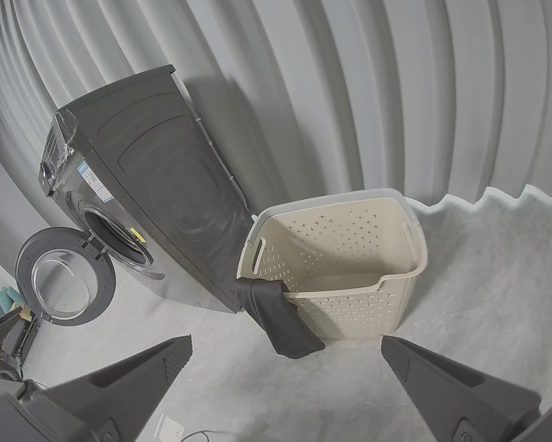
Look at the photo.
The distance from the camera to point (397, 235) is 48 cm.
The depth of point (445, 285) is 53 cm.
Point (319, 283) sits 74 cm from the camera.
